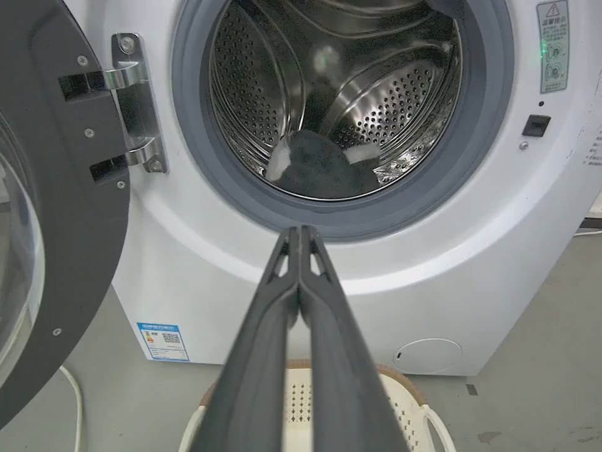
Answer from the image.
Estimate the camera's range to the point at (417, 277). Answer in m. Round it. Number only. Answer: 0.41
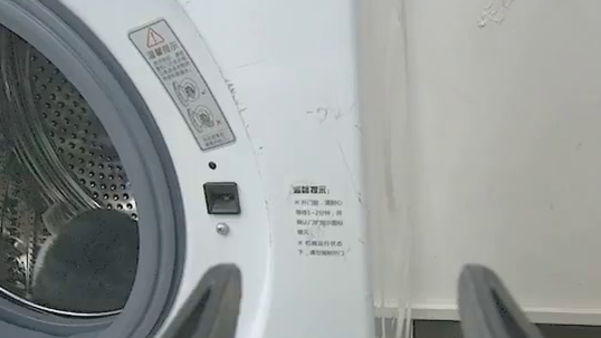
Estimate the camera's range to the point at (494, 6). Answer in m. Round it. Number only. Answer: 0.77
